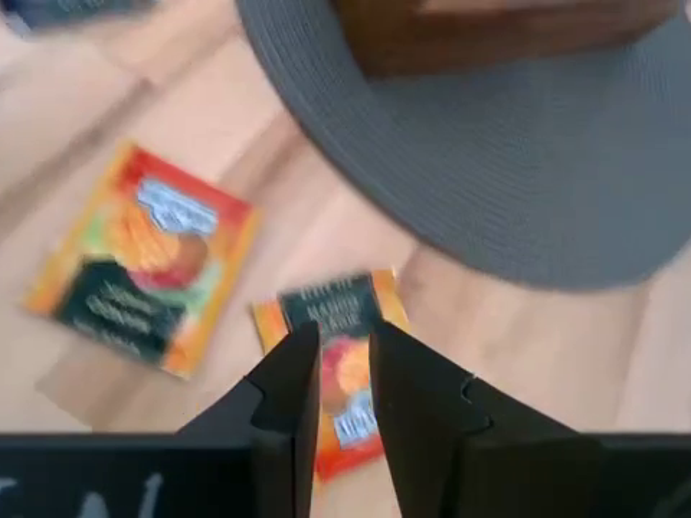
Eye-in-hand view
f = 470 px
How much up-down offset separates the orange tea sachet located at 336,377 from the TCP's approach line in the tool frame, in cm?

Nudge it 5.4 cm down.

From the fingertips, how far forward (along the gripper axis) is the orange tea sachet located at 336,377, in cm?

Estimated 6.8 cm.

